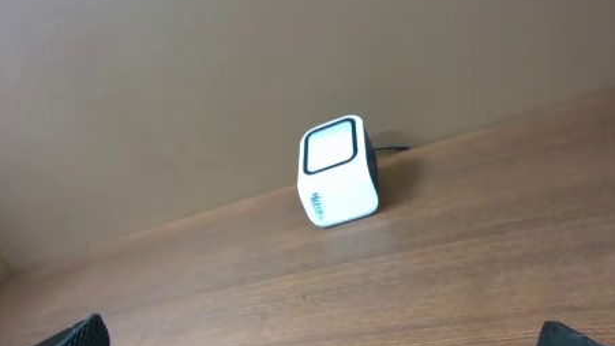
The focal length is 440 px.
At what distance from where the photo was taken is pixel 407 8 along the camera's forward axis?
0.54 metres

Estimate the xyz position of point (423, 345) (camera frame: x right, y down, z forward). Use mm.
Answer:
(86, 128, 322)

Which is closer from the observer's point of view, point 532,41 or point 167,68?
point 532,41

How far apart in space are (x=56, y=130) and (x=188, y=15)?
1.108 ft

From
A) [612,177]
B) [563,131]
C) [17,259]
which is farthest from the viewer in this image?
[17,259]

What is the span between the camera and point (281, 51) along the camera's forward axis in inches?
23.69

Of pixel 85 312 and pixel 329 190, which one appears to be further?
pixel 85 312

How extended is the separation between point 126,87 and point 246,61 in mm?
206

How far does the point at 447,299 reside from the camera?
0.35 metres

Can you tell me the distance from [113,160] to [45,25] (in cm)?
22.8

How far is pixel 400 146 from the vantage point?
0.63 m

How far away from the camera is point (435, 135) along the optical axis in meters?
0.61

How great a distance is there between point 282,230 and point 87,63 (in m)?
0.40

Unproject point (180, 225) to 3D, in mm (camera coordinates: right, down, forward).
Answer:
(-218, 91, 769)

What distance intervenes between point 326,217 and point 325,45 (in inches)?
8.96

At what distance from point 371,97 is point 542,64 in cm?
21.4

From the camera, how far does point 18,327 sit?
27.02 inches

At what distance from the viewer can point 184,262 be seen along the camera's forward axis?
2.059 feet

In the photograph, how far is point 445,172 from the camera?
0.53 meters

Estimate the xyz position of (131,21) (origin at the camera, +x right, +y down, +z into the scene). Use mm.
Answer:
(-247, -214, 631)

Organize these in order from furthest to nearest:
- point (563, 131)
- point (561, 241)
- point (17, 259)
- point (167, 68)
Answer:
point (17, 259) > point (167, 68) > point (563, 131) > point (561, 241)

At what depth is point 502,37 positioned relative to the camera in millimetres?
528
